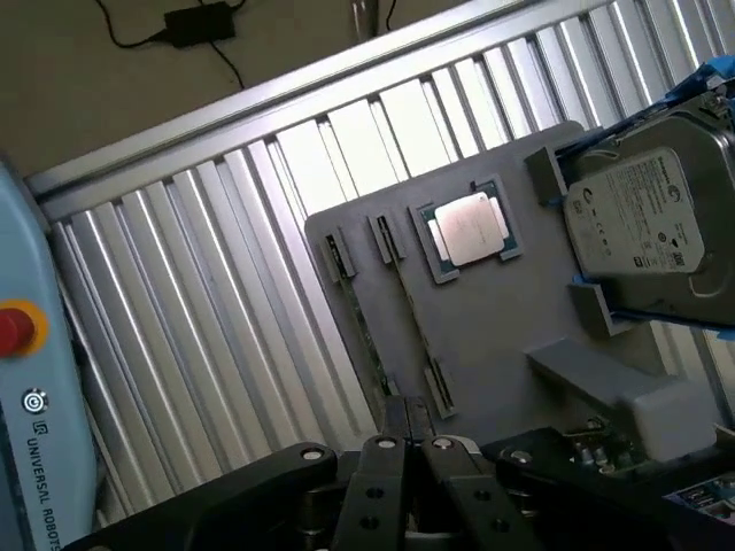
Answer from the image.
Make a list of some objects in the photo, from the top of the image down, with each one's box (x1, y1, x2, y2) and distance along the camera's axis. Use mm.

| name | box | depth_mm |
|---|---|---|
| black power adapter | [162, 1, 235, 48] | 1172 |
| metal hard disk drive | [560, 80, 735, 327] | 220 |
| gray plastic tray | [305, 123, 664, 442] | 319 |

